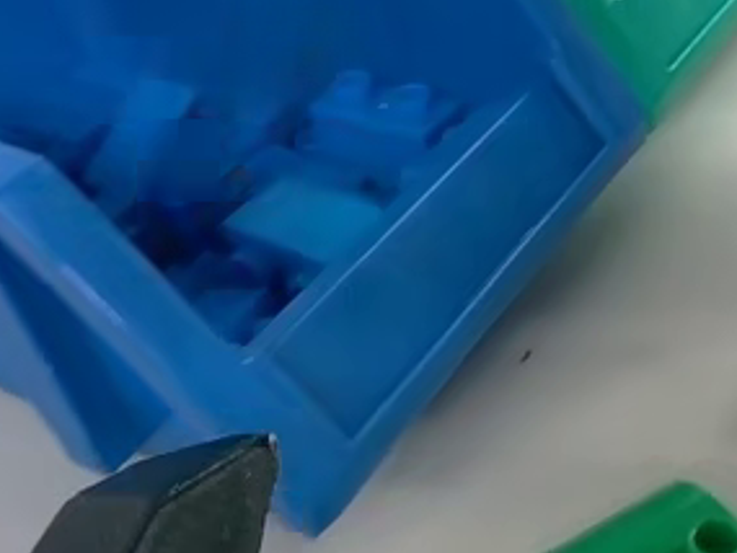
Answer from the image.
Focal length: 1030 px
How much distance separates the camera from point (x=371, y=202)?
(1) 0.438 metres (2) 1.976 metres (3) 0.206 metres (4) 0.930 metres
3
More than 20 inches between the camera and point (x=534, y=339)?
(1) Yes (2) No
2
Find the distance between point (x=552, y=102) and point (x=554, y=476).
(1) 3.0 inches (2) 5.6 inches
1
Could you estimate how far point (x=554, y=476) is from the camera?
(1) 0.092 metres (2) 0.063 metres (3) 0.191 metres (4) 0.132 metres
3
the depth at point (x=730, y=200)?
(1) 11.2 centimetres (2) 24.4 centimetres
2
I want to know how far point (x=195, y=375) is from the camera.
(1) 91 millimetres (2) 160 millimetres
2
